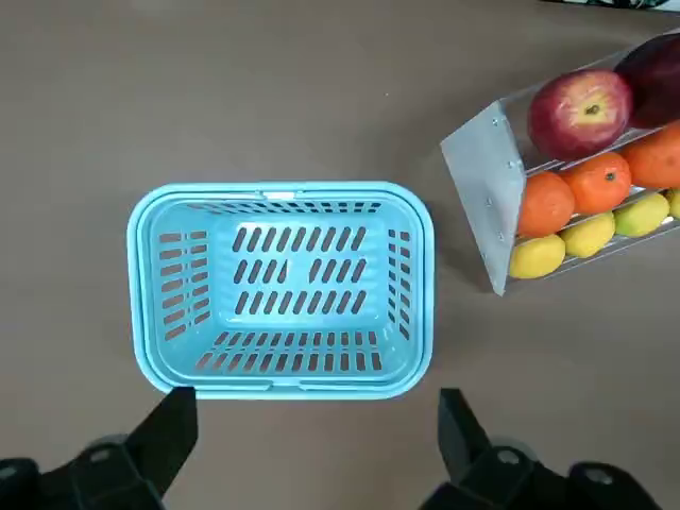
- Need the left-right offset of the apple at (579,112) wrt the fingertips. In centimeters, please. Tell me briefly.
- Roughly 20.3 centimeters right for the apple at (579,112).
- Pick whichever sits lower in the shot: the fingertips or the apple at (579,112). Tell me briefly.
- In the shot, the fingertips appear lower than the apple at (579,112).
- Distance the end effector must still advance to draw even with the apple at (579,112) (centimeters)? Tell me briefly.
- Estimated 20.9 centimeters.
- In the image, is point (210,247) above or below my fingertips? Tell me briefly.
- In the image, point (210,247) is above the fingertips.
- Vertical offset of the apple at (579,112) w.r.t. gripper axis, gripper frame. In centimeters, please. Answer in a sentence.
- Jog 15.0 centimeters up.
